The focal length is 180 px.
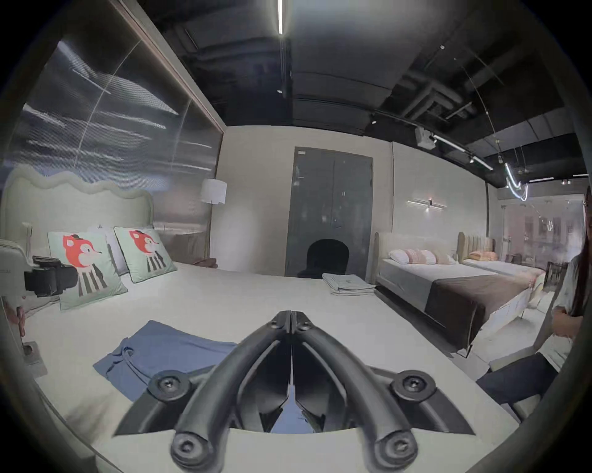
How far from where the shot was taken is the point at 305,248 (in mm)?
2932

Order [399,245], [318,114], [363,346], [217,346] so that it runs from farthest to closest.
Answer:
[399,245] > [318,114] > [363,346] > [217,346]

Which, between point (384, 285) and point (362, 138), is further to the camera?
point (362, 138)

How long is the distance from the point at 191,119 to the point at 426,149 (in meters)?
4.508

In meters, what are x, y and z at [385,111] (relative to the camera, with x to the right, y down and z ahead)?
(1.372, -1.942, 2.013)

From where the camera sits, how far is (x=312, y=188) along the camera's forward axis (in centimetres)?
288.0

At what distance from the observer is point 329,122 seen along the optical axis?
2.609m

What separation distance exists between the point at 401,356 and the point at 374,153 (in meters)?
3.334

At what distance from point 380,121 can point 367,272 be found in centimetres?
309.2

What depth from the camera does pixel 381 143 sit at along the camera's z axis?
2.847 metres

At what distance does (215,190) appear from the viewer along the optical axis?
6.829 ft

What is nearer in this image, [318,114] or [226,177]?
[318,114]

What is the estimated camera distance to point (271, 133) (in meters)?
2.817

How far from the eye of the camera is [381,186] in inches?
113.79

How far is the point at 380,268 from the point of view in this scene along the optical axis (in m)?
2.698

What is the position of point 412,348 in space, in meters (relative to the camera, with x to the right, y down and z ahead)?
(0.415, 0.397, 0.450)

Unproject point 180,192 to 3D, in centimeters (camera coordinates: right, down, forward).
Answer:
(-148.8, -58.7, 190.5)

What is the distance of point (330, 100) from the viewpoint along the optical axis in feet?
6.577

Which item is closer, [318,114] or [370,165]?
[318,114]

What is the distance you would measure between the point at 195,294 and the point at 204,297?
6.2cm

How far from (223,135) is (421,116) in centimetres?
433.6

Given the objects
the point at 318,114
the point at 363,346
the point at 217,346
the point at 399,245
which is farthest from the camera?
the point at 399,245

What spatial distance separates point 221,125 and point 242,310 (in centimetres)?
319.2
